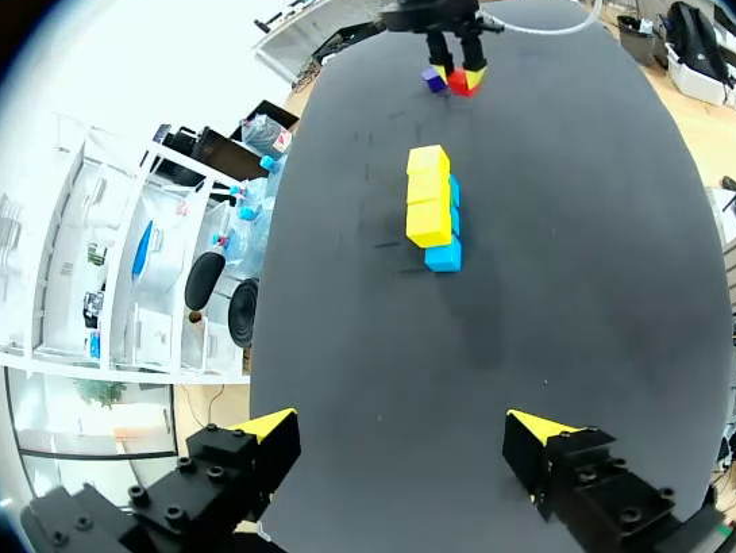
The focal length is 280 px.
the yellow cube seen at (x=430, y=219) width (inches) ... 1.4
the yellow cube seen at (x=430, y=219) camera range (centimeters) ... 22.3
